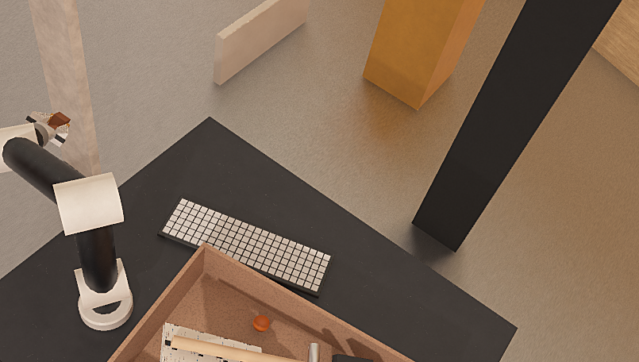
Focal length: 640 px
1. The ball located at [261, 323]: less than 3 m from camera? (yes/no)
Yes
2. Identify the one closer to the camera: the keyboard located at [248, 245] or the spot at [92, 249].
The spot at [92, 249]
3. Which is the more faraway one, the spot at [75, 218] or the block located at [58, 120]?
The block located at [58, 120]
